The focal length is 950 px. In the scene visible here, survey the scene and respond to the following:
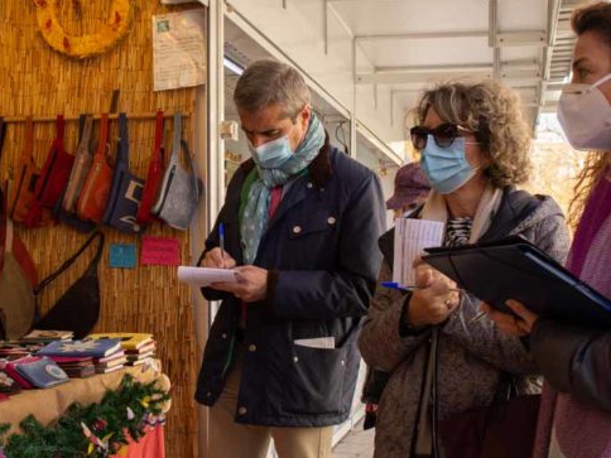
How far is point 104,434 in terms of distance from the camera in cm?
287

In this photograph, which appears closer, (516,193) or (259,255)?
(516,193)

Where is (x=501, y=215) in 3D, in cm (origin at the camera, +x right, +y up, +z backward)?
(45, 3, -229)

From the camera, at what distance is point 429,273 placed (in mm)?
2149

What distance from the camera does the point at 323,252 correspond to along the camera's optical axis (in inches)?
109

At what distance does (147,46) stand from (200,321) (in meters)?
1.24

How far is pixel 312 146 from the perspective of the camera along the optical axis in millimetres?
2809

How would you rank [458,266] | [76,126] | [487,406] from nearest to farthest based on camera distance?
[458,266] → [487,406] → [76,126]

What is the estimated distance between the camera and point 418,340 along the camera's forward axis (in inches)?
90.0

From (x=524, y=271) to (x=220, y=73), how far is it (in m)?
2.83

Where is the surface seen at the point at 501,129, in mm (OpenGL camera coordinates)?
(456, 234, -2300)

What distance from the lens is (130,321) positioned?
4.17m

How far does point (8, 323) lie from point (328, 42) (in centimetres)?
400

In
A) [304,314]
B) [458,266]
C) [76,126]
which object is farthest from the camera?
[76,126]

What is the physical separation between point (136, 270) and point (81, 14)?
46.4 inches

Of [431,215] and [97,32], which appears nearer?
[431,215]

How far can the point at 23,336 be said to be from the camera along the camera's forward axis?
3.92 metres

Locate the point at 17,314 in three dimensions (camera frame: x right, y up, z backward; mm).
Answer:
(-1240, -371, -4007)

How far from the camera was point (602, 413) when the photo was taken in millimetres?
1561

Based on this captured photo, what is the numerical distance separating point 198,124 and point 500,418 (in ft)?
7.82

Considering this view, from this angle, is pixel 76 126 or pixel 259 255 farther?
pixel 76 126

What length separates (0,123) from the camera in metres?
4.14

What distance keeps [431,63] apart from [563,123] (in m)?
8.31
